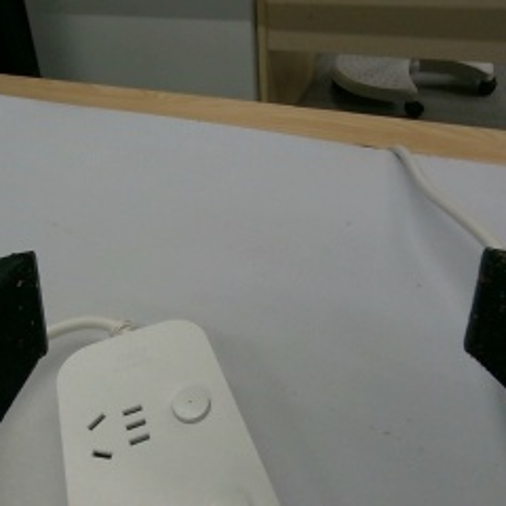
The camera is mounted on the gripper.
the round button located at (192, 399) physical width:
0.6 in.
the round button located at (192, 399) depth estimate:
7.0 in.
